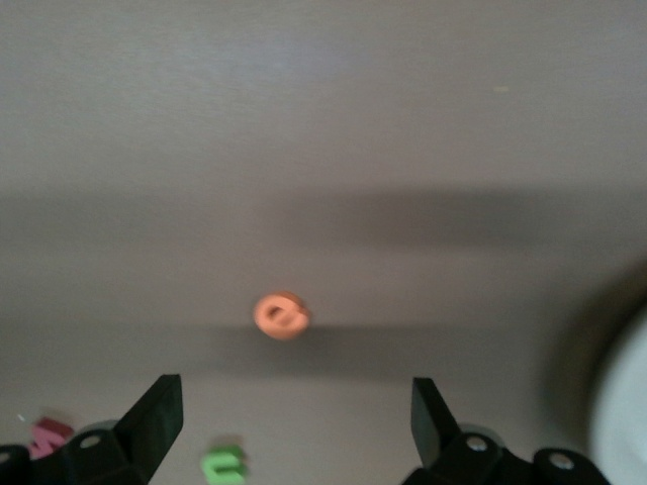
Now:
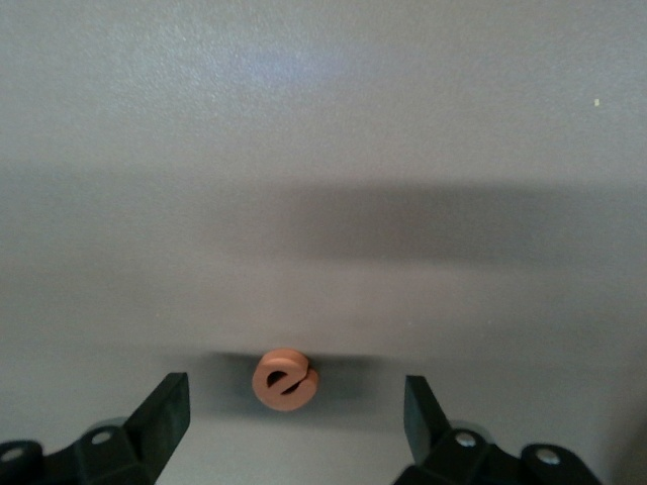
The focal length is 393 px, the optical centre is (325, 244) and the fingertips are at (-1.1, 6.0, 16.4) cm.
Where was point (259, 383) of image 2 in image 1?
[260, 314]
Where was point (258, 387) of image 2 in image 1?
[259, 318]
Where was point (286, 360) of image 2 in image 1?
[285, 299]
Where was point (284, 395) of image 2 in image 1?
[283, 326]
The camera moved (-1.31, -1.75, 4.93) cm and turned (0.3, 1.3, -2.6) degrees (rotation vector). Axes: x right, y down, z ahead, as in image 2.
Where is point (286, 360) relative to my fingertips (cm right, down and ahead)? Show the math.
Match in image 1: (285, 299)
Lens distortion: small
Without the rotation = (285, 299) rotated by (-0.3, -1.3, 2.6) degrees = (273, 299)
Disparity in y = 299 - 360 = -61 px
Pixels from centre = 299 - 244 = 55 px
Depth = (focal length * move down - pixels from centre * move ahead) / disparity = (393 * (-1.75) - 55 * 4.93) / (-61) = (-687.75 - 271.15) / (-61) = -958.9 / (-61) = 15.7 cm
Right of the camera = (x - centre x) * depth / focal length = (286 - 325) * 15.7 / 393 = -1.6 cm
Down from the camera = (y - centre y) * depth / focal length = (360 - 244) * 15.7 / 393 = 4.6 cm
Offset = (right, down, depth) - fingertips = (-1.6, 4.6, 15.7) - (-1.1, 6.0, 16.4) = (-0.5, -1.4, -0.7) cm
Would the fingertips close on that exact spot? maybe
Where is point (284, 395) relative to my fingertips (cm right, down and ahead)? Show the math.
Match in image 1: (283, 326)
Lens distortion: small
Without the rotation = (283, 326) rotated by (-0.3, -1.3, 2.6) degrees = (270, 326)
Disparity in y = 326 - 395 = -69 px
Pixels from centre = 326 - 244 = 82 px
Depth = (focal length * move down - pixels from centre * move ahead) / disparity = (393 * (-1.75) - 82 * 4.93) / (-69) = (-687.75 - 404.26) / (-69) = -1092.01 / (-69) = 15.8 cm
Right of the camera = (x - centre x) * depth / focal length = (284 - 325) * 15.8 / 393 = -1.6 cm
Down from the camera = (y - centre y) * depth / focal length = (395 - 244) * 15.8 / 393 = 6.1 cm
Offset = (right, down, depth) - fingertips = (-1.6, 6.1, 15.8) - (-1.1, 6.0, 16.4) = (-0.5, 0.1, -0.6) cm
Would the fingertips close on that exact spot? yes
